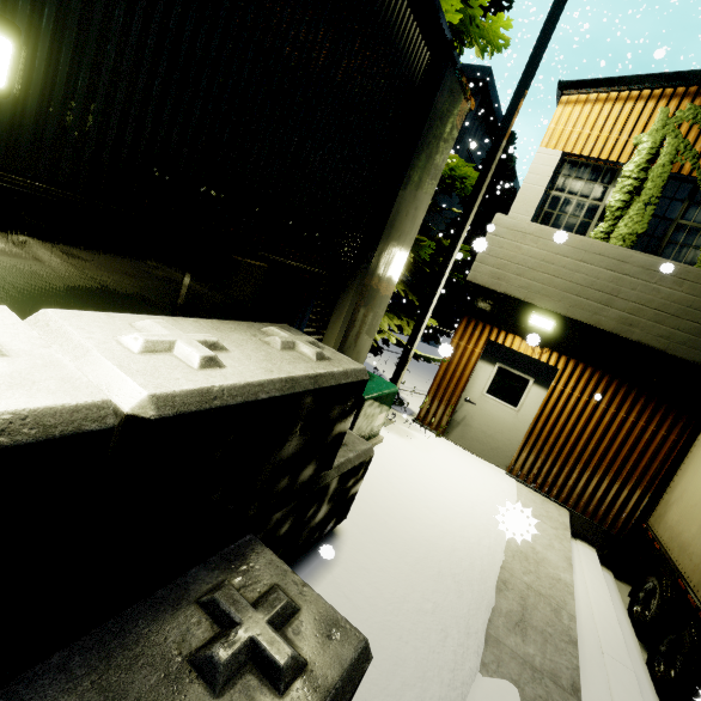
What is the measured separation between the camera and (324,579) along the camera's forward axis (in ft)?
11.9

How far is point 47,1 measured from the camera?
62.0 inches

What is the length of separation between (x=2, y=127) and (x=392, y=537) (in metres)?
4.80

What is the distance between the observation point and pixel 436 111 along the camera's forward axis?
13.4ft

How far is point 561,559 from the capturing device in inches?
230

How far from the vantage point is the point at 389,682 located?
115 inches

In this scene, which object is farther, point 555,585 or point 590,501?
point 590,501

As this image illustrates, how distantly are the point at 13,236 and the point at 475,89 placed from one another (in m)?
27.3

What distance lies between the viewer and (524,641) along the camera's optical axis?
159 inches

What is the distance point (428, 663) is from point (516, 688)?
102 cm

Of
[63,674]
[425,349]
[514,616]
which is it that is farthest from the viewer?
[425,349]

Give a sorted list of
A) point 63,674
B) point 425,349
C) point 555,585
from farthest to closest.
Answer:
1. point 425,349
2. point 555,585
3. point 63,674

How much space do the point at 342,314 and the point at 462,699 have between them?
12.0ft

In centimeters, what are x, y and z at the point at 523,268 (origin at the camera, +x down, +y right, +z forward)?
(-169, 354, 782)

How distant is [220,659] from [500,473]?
7657mm

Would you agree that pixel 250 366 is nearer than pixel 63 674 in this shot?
No

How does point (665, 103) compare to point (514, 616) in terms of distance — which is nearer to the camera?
point (514, 616)

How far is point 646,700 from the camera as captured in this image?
4387mm

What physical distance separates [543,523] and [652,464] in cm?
238

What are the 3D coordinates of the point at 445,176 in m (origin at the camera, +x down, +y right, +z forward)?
(-3.17, 1.72, 6.90)

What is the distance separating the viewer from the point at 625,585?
725 centimetres

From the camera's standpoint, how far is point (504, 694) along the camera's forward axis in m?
3.36

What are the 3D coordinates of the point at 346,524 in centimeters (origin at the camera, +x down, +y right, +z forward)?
(202, -5, 450)
